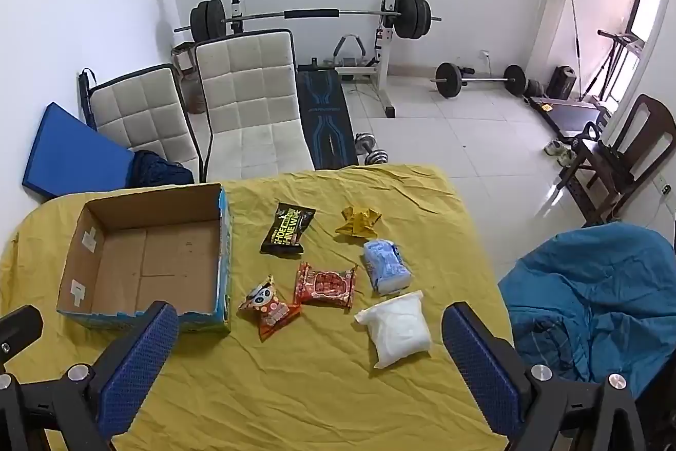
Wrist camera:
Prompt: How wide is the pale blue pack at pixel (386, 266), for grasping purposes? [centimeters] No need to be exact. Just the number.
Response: 7

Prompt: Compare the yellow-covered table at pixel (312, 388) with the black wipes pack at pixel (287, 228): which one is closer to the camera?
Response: yellow-covered table

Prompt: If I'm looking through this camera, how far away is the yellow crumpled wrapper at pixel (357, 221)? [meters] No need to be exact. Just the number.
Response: 0.63

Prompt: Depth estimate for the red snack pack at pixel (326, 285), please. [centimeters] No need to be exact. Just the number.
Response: 57

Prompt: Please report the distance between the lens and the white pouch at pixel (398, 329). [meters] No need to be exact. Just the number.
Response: 0.50

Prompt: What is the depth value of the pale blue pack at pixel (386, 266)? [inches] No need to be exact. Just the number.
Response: 22

